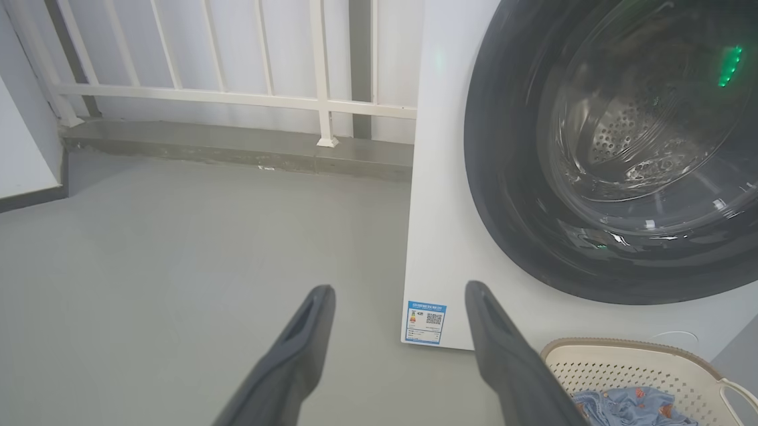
The true width of the blue label sticker at x=426, y=313 is 0.061 metres.
The distance from the camera to the blue label sticker at x=426, y=313 comes out to 0.542 metres.
